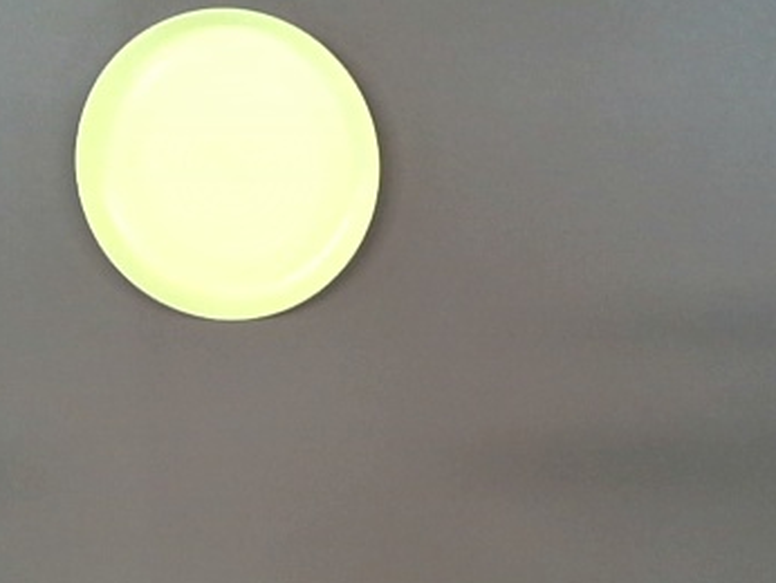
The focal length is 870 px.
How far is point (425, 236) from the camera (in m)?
0.555
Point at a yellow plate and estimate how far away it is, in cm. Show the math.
Position in the image: (229, 169)
Edges: (227, 10), (227, 319)
Size in pixels = 319 - 10 = 309 px
Real size ≈ 18.6 cm
Depth = focal length · real size / size in pixels = 870 · 18.6 / 309 = 52.4 cm
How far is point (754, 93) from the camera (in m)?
0.527
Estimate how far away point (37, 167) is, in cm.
54.6
